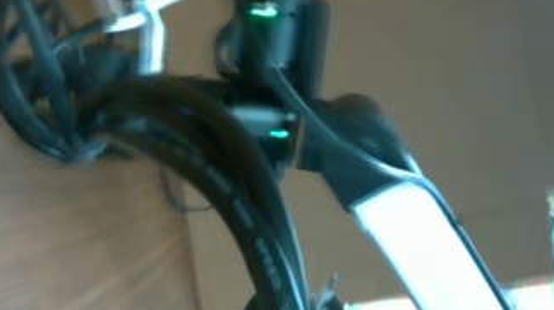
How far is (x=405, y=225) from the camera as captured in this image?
1.316ft

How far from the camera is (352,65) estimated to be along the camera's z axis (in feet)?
3.255

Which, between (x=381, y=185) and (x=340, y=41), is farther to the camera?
(x=340, y=41)

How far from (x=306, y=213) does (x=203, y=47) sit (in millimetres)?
361

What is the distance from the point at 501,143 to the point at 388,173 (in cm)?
66.7

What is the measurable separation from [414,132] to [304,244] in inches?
11.17

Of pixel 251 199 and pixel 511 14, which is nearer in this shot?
pixel 251 199

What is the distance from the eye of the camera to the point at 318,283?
1030 mm

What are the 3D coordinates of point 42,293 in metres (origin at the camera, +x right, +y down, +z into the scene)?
(-0.245, 0.145, 0.599)

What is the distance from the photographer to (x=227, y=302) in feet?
3.510

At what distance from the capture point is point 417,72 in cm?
97.6

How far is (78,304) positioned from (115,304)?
96mm

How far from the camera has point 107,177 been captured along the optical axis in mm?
768

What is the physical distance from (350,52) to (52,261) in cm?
60.7

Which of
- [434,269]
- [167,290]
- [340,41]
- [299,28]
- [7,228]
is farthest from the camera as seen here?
[340,41]

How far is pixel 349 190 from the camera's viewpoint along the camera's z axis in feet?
1.271

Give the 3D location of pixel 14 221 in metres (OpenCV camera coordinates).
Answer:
(-0.261, 0.066, 0.568)

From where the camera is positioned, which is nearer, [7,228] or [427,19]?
[7,228]

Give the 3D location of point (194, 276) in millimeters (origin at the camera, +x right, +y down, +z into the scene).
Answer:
(-153, 227, 1065)

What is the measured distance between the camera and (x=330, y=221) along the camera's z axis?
1015 mm

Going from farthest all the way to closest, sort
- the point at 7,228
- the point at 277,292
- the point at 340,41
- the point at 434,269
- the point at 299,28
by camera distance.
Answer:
1. the point at 340,41
2. the point at 7,228
3. the point at 434,269
4. the point at 299,28
5. the point at 277,292

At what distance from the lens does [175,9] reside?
1036 millimetres

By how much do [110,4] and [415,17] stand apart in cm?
69.3
